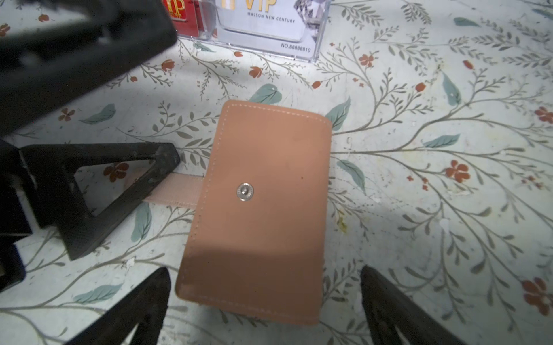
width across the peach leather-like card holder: 6.9 centimetres
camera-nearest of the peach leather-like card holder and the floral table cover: the peach leather-like card holder
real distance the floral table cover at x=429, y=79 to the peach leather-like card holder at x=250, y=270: 19.6 centimetres
